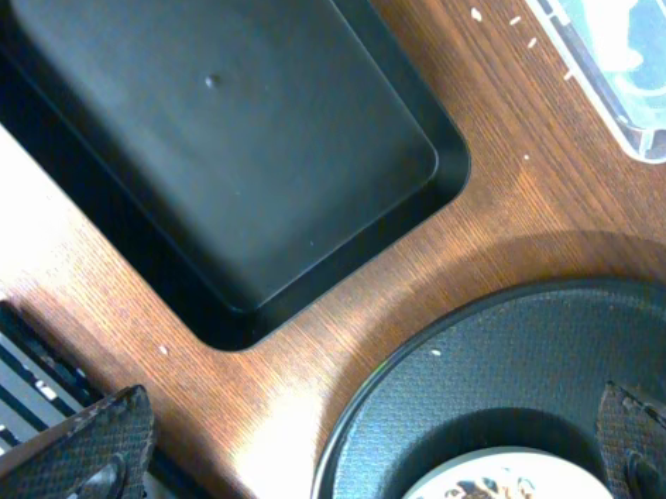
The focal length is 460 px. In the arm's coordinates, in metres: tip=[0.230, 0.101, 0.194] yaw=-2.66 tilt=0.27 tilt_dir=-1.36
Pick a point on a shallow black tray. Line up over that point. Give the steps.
Shallow black tray: at (225, 148)
Going straight down, the gripper lands at: (354, 237)
Offset right in the picture ≈ -0.080 m
Offset up in the picture ≈ 0.055 m
Picture right, in the arm's axes = (cos(yaw), sin(yaw)) = (cos(-2.66), sin(-2.66)) = (-0.886, -0.463)
Picture up, in the arm's axes = (-sin(yaw), cos(yaw)) = (0.463, -0.886)
Move = offset right × picture right + offset up × picture up = -0.080 × (-0.886, -0.463) + 0.055 × (0.463, -0.886) = (0.096, -0.012) m
Target = tip + move = (0.230, 0.101) + (0.096, -0.012) = (0.326, 0.089) m
Distance to move = √(0.096² + (-0.012)²) = 0.097 m
Lined up already (within 0.02 m)? 0.097 ≥ 0.02, so no
